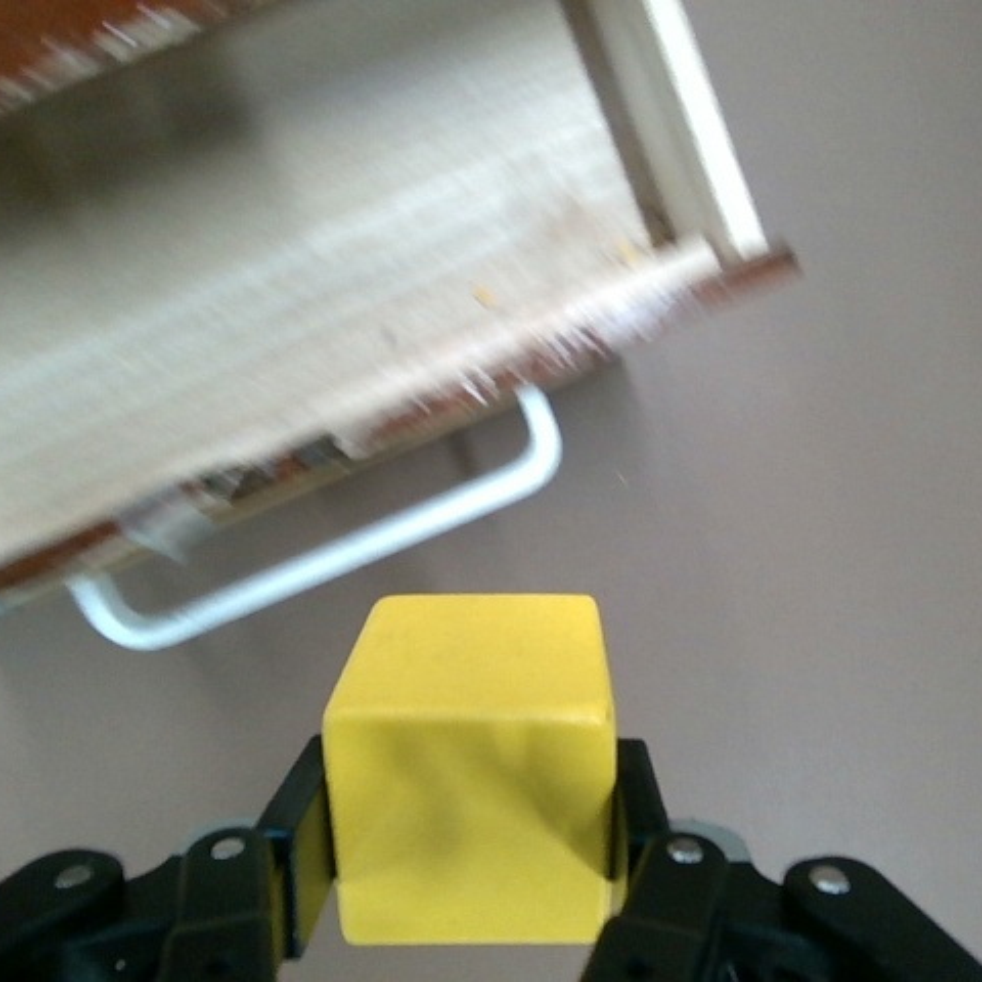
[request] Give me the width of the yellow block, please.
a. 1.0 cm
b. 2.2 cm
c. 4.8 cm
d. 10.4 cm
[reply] c
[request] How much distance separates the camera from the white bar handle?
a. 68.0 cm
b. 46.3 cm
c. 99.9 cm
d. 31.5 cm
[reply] d
